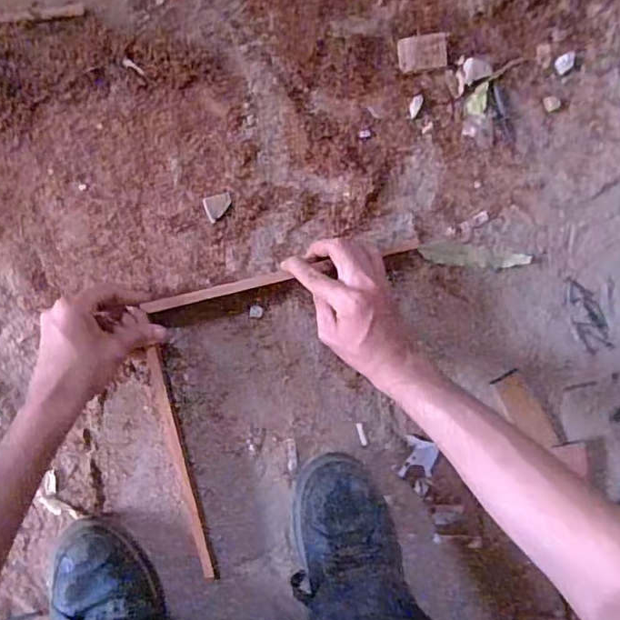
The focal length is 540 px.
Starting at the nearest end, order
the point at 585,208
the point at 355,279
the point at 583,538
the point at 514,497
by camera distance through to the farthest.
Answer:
the point at 583,538 < the point at 514,497 < the point at 355,279 < the point at 585,208

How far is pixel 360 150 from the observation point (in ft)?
1.912

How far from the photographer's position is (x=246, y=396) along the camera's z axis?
559 millimetres

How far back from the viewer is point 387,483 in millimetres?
585

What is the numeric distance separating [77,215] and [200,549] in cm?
35.1

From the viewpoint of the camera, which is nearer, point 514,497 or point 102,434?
point 514,497

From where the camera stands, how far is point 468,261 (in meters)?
0.611

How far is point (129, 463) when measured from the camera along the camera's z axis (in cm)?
52.8

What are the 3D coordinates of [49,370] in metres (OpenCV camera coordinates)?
(-0.209, 0.048, 0.412)

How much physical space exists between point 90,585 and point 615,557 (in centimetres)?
43.0

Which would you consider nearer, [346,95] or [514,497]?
[514,497]

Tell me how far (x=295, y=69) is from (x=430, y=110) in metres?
0.143

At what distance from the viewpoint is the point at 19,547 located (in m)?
0.509

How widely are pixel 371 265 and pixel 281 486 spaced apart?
0.806 feet

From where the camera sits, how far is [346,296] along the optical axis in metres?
0.501

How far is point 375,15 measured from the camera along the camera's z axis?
1.918 ft

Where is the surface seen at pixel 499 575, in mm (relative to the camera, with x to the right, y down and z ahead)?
(210, 297, 606)

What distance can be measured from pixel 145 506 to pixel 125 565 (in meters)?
0.061

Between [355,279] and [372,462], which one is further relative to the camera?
[372,462]

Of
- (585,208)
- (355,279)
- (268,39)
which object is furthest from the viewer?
(585,208)

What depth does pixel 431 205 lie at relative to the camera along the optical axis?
1.977 ft

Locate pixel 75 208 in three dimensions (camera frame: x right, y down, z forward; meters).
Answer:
(-0.232, -0.099, 0.525)

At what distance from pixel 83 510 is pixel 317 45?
0.521 meters
